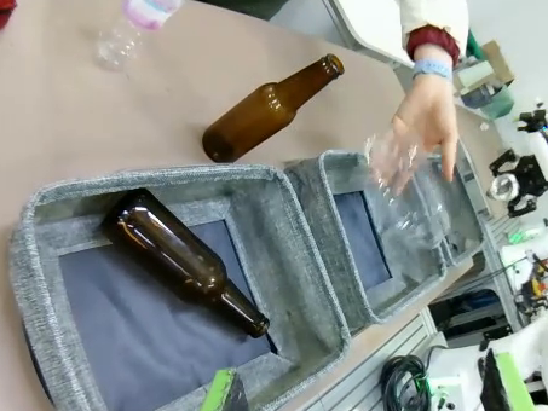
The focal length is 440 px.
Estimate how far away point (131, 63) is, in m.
0.467
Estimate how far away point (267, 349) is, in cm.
48.0
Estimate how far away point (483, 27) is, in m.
2.862
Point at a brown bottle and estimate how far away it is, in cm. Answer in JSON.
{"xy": [269, 109], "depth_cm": 44.5}
